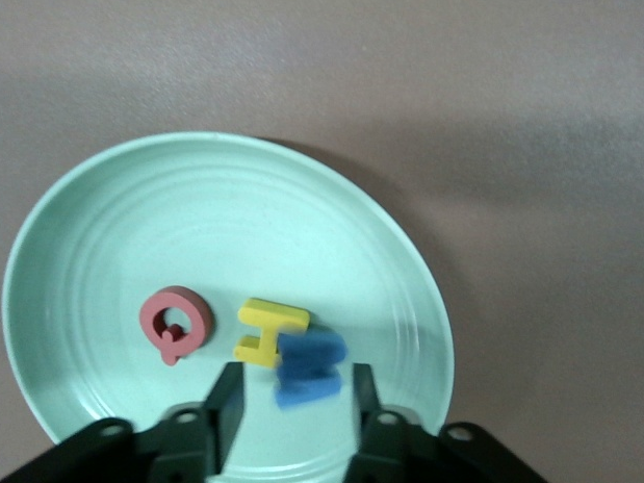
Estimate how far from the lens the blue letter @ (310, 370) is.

~18.7 cm

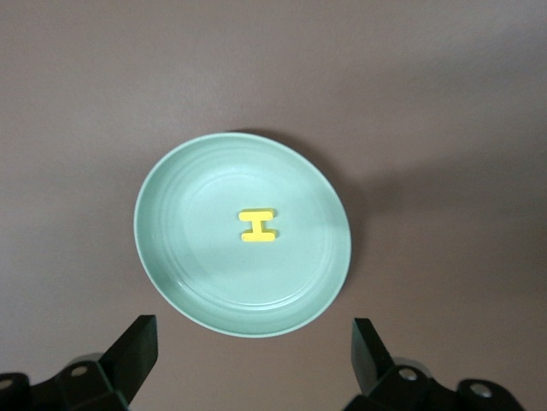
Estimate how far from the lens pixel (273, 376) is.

~37.6 cm

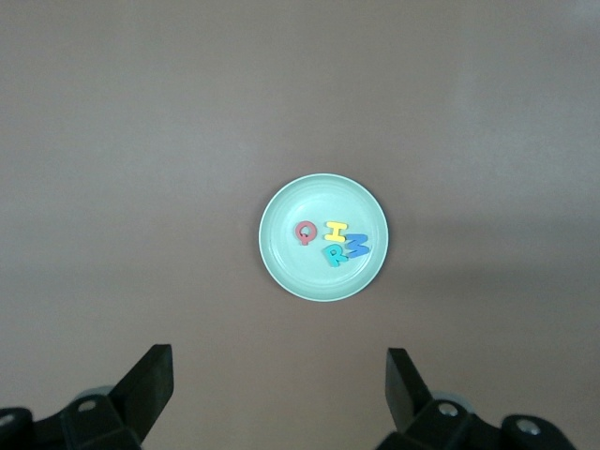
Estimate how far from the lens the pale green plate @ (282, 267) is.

~58.5 cm

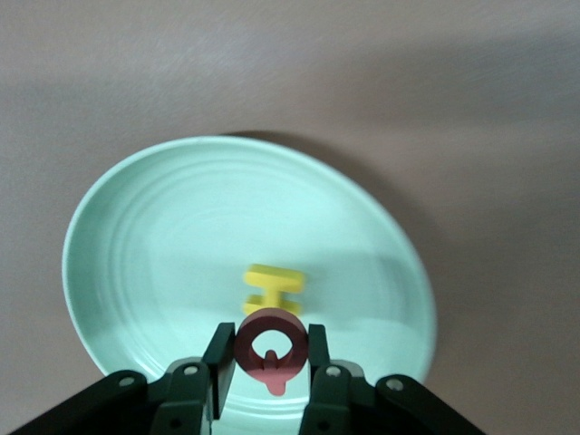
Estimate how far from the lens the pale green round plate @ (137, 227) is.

~19.5 cm

